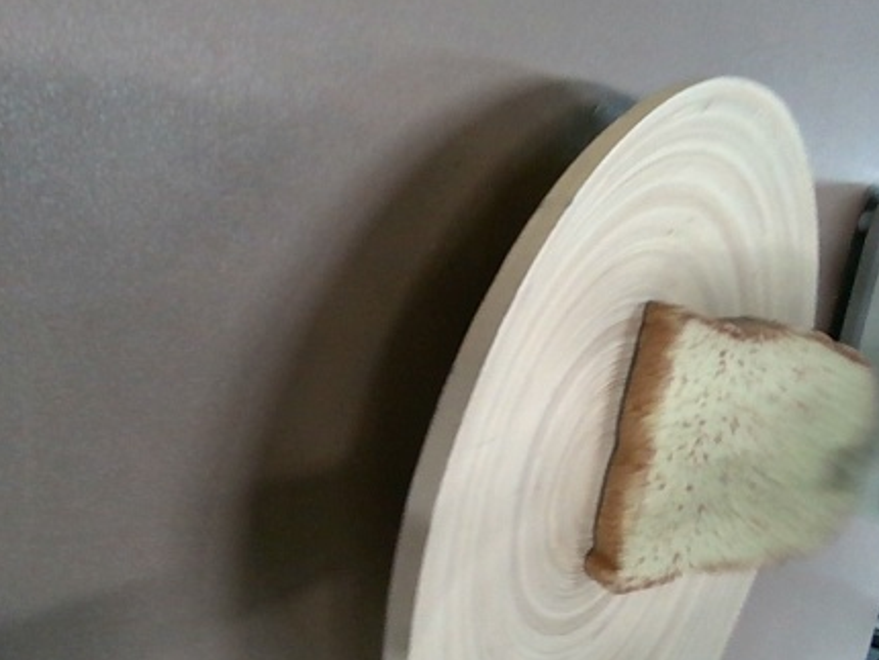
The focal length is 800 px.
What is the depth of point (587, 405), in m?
0.29
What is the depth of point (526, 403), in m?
0.25
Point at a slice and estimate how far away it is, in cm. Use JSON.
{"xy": [747, 417], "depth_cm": 33.6}
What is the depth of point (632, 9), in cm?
27.5
